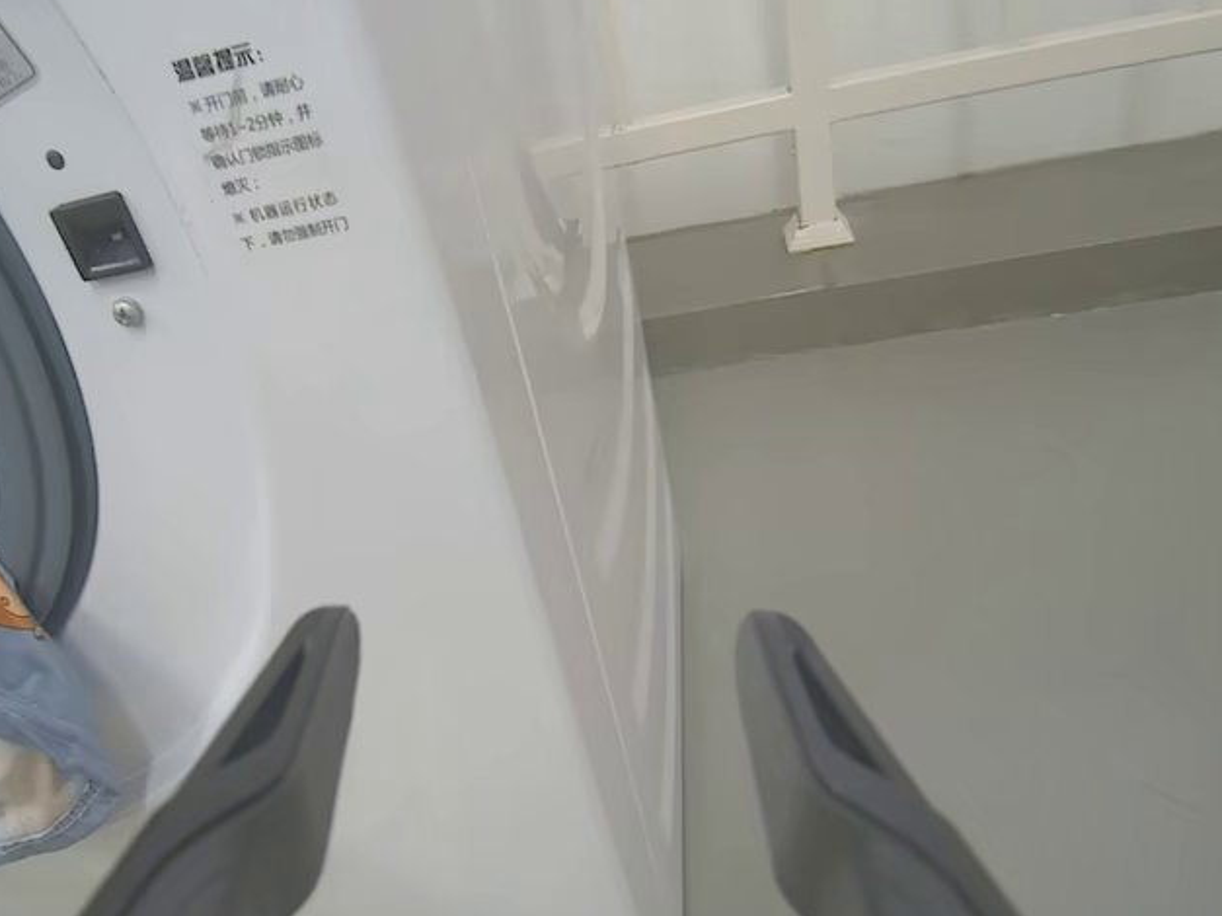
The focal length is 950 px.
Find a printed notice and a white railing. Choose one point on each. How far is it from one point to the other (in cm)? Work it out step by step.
Printed notice: at (248, 96), depth ≈ 21.9 cm
White railing: at (663, 135), depth ≈ 105.2 cm
Difference in the image plane ≈ 43.1 cm
Depth difference = 105.2 − 21.9 = 83.3 cm
Total distance = √(difference in the image plane² + depth difference²) = √(43.1² + 83.3²) = 93.8 cm
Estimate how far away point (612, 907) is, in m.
0.403
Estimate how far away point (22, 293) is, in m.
0.281
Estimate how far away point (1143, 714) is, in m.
0.586
